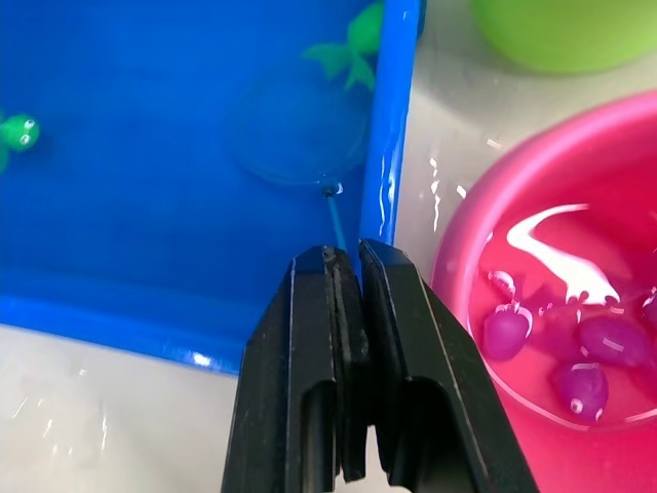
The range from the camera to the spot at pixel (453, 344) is 62 mm.
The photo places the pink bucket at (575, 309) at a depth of 154 mm.
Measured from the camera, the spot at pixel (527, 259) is 158 mm away.
